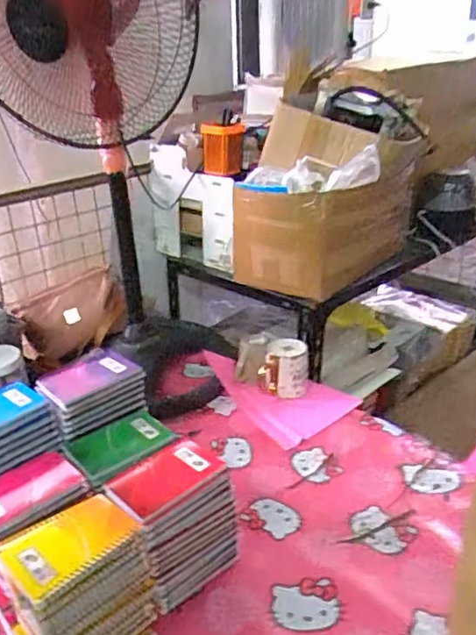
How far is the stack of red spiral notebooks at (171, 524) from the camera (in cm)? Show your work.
Endpoints: (149, 456), (207, 584)
True size ≈ 18.2 cm
Size in pixels = √((207 − 149)² + (584 − 456)²) = 141 px
Focal length ≈ 560 px
Depth = focal length × true size / size in pixels = 560 × 18.2 / 141 = 72.3 cm
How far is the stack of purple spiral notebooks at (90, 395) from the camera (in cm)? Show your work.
Endpoints: (55, 412), (142, 368)
True size ≈ 14.8 cm
Size in pixels = √((142 − 55)² + (412 − 368)²) = 97 px
Depth = focal length × true size / size in pixels = 560 × 14.8 / 97 = 85.4 cm
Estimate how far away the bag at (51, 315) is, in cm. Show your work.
Endpoints: (22, 345), (124, 293)
True size ≈ 25.8 cm
Size in pixels = √((124 − 22)² + (345 − 293)²) = 114 px
Depth = focal length × true size / size in pixels = 560 × 25.8 / 114 = 126.7 cm
